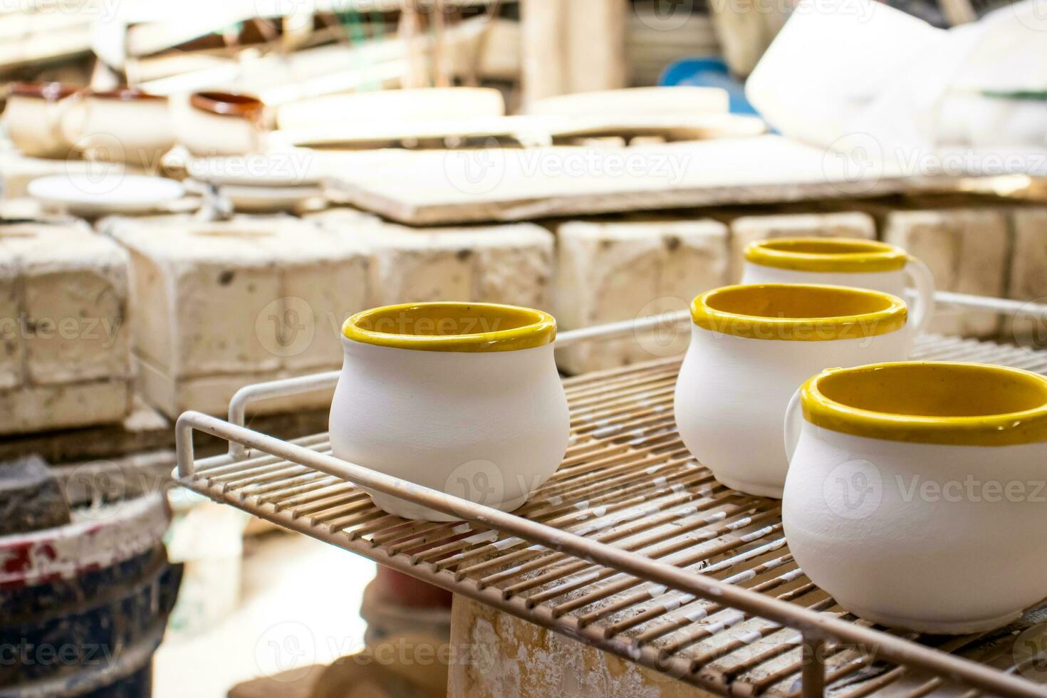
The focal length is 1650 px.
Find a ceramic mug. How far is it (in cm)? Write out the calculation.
Location: (452, 401)
Opposite edges: (340, 380), (568, 424)
Apparent span = √((568 - 340)² + (424 - 380)²) = 232 px
Physical span ≈ 11.0 cm
Distance from the camera = focal length × physical span / apparent span = 1650 × 11.0 / 232 = 78.2 cm
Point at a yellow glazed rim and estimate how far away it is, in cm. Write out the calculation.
Location: (452, 327)
Opposite edges: (341, 327), (555, 329)
Apparent span = √((555 - 341)² + (329 - 327)²) = 214 px
Physical span ≈ 10.7 cm
Distance from the camera = focal length × physical span / apparent span = 1650 × 10.7 / 214 = 82.5 cm
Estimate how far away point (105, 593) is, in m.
1.159
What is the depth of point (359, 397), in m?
0.787
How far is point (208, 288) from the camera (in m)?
1.207
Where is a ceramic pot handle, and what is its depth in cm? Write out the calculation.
Location: (922, 293)
Opposite edges: (918, 260), (924, 332)
Apparent span = √((924 - 918)² + (332 - 260)²) = 72 px
Physical span ≈ 4.2 cm
Distance from the camera = focal length × physical span / apparent span = 1650 × 4.2 / 72 = 96.2 cm
